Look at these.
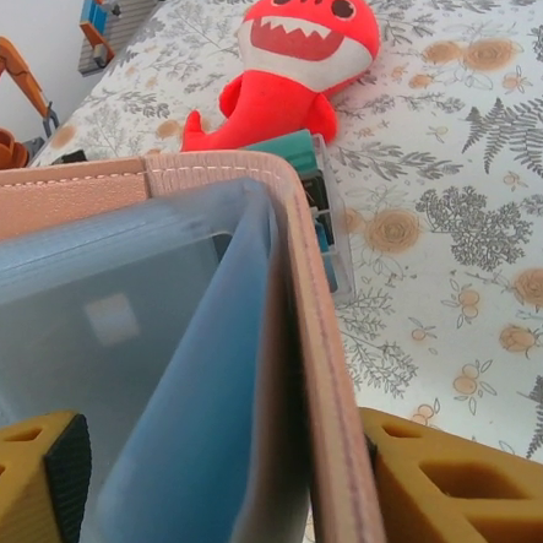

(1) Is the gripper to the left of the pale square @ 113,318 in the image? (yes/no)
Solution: no
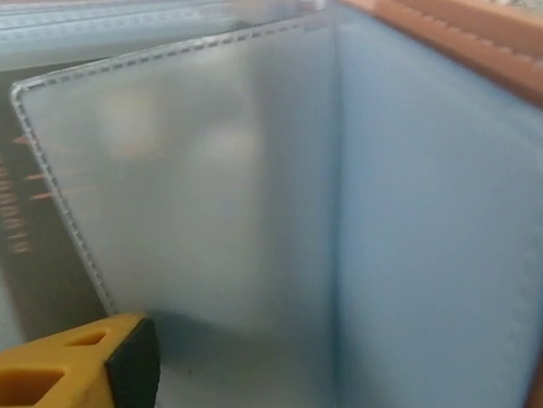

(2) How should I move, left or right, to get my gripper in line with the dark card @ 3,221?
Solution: left
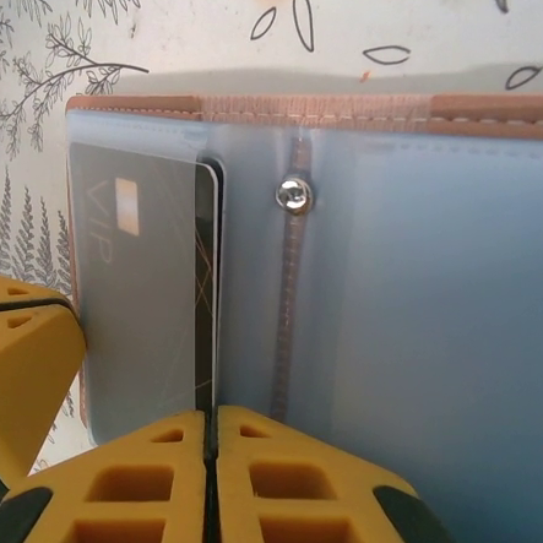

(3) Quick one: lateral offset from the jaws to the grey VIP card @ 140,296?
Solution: 0.6 inches to the left
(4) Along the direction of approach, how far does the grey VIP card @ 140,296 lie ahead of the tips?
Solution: approximately 1.1 inches
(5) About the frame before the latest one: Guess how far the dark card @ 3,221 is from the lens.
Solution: approximately 3.0 inches
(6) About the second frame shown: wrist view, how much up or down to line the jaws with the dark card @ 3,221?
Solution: 1.1 inches up
